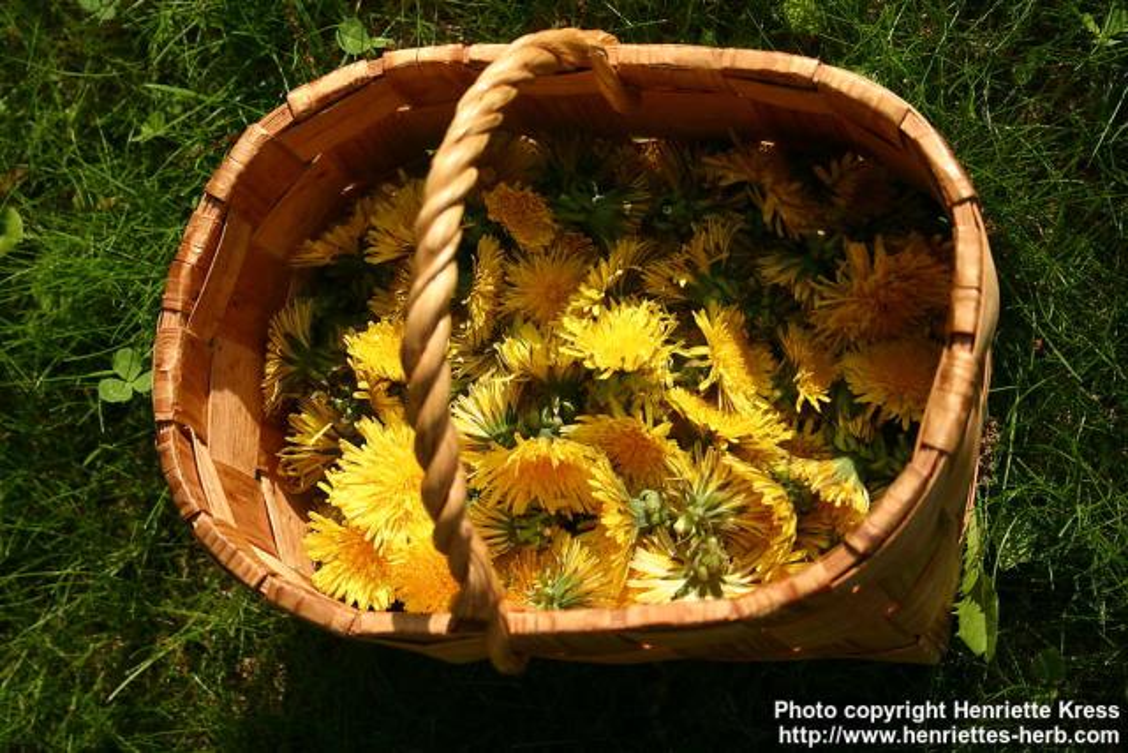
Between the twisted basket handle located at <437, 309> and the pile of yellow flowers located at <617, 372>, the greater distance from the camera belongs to the pile of yellow flowers.
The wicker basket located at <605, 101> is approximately 26.2 centimetres in width.
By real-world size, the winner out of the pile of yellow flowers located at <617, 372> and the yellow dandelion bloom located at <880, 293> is the pile of yellow flowers.
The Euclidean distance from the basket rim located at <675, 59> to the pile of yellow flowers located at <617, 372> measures 10.3 centimetres.
